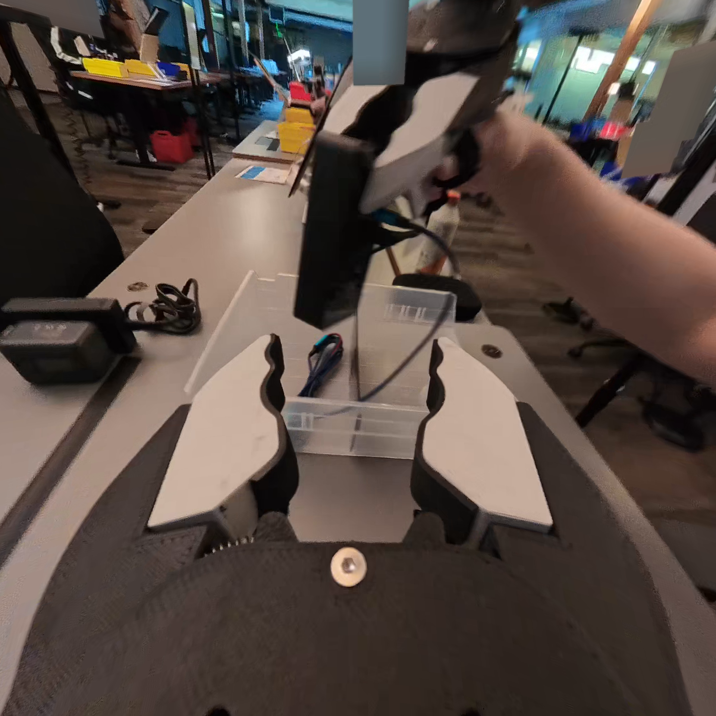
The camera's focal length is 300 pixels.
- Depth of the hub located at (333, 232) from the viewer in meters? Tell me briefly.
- The depth is 0.167 meters.
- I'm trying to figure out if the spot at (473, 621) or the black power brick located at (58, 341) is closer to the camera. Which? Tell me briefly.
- Looks like the spot at (473, 621).
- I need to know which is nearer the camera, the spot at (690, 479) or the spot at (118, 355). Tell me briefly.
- The closer one is the spot at (118, 355).
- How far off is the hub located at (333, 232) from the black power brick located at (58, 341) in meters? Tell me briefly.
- Around 0.336 meters.
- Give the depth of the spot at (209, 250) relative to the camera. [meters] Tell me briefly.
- Estimated at 0.682 meters.
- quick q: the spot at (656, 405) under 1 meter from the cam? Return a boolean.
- false
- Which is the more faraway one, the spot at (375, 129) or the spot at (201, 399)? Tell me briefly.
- The spot at (375, 129) is more distant.
